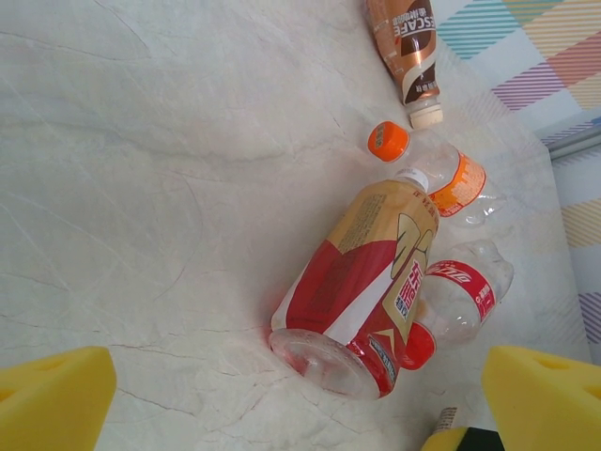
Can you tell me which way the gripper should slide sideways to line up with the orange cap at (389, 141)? right
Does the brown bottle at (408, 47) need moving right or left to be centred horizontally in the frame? left
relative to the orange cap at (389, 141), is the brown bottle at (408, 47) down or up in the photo up
